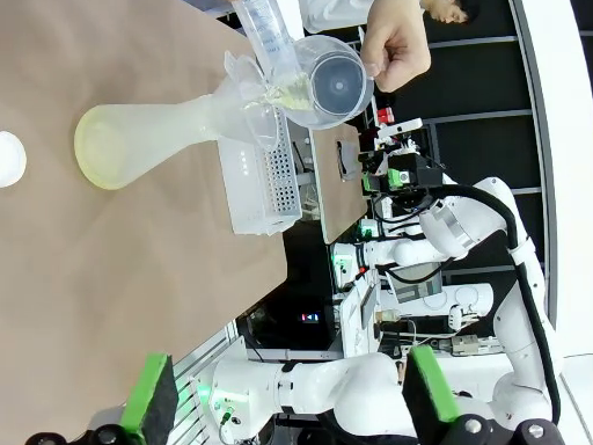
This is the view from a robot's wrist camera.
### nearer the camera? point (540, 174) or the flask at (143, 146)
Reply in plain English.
The nearer to the camera, of point (540, 174) and the flask at (143, 146), is the flask at (143, 146).

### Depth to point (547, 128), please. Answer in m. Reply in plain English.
The camera depth at point (547, 128) is 3.9 m.

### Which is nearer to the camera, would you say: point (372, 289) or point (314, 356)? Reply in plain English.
Between point (372, 289) and point (314, 356), the one more in the foreground is point (314, 356).

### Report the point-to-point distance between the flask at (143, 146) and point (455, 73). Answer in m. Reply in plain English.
A straight line from the flask at (143, 146) to point (455, 73) would be 4.6 m long.

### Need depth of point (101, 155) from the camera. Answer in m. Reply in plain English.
The distance between the lens and point (101, 155) is 0.4 m.

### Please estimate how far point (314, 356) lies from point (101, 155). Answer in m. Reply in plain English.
The 3D distance between point (314, 356) and point (101, 155) comes to 1.8 m.

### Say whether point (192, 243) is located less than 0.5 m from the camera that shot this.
no

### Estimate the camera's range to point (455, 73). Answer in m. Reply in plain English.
Point (455, 73) is at a depth of 4.3 m.

